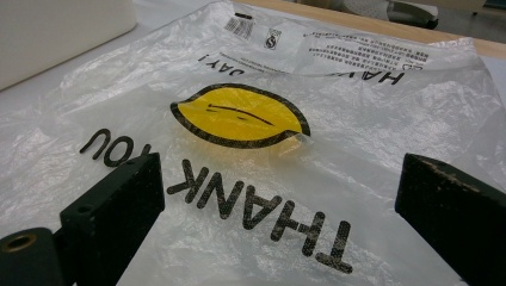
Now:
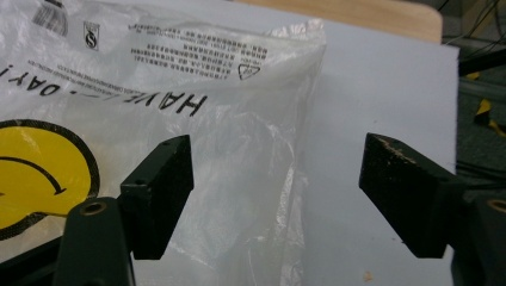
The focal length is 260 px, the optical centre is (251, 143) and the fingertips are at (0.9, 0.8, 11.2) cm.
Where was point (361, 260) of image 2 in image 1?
out of view
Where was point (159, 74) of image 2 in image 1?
[334, 66]
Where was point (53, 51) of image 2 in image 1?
[238, 48]
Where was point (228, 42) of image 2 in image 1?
[396, 47]
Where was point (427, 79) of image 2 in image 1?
out of view
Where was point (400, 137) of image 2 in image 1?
out of view
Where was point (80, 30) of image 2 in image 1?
[263, 35]
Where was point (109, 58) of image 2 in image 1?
[286, 55]
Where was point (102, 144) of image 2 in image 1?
[307, 103]
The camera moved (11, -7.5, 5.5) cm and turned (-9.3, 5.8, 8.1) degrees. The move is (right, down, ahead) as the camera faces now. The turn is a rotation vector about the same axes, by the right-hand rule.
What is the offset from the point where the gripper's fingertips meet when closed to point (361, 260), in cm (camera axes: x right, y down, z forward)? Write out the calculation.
Match in image 1: out of view, so can't triangulate
Depth by eye ≈ 13.7 cm
Right of the camera = (x - centre x) * depth / focal length = (361 - 251) * 13.7 / 260 = 5.8 cm
Down from the camera = (y - centre y) * depth / focal length = (260 - 143) * 13.7 / 260 = 6.2 cm
From the fingertips = (right, down, depth) - fingertips = (5.8, 6.2, 13.7) - (0.9, 0.8, 11.2) = (4.9, 5.4, 2.5) cm
Is that point where the fingertips would close? no
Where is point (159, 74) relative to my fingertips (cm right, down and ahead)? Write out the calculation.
Match in image 1: (334, 66)
Lens distortion: small
Corrected for the turn = (334, 66) rotated by (9.3, -5.8, -8.1) degrees = (295, 10)
Shift in x = 295 - 159 = 136 px
Pixels from centre = 295 - 251 = 44 px
Depth = (focal length * move right - pixels from centre * move ahead) / shift = (260 * 11 - 44 * 5.5) / 136 = (2860 - 242) / 136 = 2618 / 136 = 19.2 cm
Right of the camera = (x - centre x) * depth / focal length = (159 - 251) * 19.2 / 260 = -6.8 cm
Down from the camera = (y - centre y) * depth / focal length = (74 - 143) * 19.2 / 260 = -5.1 cm
From the fingertips = (right, down, depth) - fingertips = (-6.8, -5.1, 19.2) - (0.9, 0.8, 11.2) = (-7.7, -5.9, 8.0) cm
Is that point where the fingertips would close? no
